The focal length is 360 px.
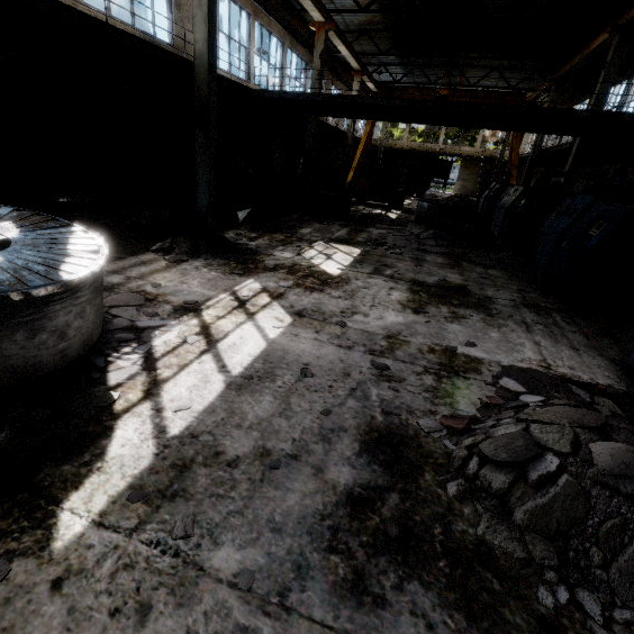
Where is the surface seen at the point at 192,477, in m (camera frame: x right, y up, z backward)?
(-0.81, -1.05, -2.28)

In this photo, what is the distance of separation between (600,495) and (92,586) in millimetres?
2859

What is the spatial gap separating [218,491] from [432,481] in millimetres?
1457

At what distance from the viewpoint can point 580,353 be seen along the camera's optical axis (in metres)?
4.86

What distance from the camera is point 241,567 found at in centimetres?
181

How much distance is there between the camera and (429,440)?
114 inches

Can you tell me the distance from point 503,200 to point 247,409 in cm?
1576

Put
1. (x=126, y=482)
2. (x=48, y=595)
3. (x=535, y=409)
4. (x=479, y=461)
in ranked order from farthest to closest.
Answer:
1. (x=535, y=409)
2. (x=479, y=461)
3. (x=126, y=482)
4. (x=48, y=595)

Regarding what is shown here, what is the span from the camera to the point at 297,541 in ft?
6.48

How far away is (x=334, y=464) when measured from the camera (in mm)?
2532

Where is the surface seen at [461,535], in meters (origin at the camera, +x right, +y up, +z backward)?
(0.86, -1.32, -2.15)

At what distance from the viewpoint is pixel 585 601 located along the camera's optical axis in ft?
6.19

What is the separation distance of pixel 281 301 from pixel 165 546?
3.77m

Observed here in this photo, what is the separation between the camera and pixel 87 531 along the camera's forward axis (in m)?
1.87

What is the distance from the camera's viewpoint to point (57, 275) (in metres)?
2.82

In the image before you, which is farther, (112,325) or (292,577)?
(112,325)

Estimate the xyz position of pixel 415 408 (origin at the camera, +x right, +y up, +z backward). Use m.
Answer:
(0.89, -0.84, -3.28)

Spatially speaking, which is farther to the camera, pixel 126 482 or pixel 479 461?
pixel 479 461

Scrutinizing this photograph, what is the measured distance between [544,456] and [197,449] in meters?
2.38

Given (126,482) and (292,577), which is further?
(126,482)

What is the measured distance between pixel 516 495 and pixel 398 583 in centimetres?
104

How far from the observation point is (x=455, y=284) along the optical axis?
7.24 metres

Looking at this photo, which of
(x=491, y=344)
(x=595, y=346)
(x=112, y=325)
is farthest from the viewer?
(x=595, y=346)
